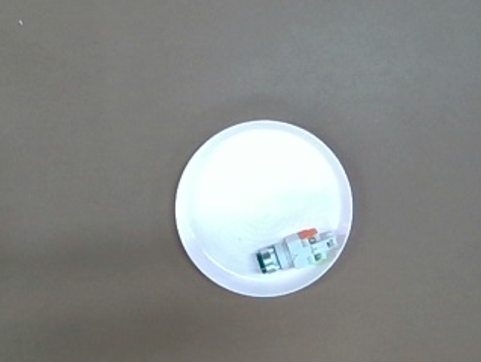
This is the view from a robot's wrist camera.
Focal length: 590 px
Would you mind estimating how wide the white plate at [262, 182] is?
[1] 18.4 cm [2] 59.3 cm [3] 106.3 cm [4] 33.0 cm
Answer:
1
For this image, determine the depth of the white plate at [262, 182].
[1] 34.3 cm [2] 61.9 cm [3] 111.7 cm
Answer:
2
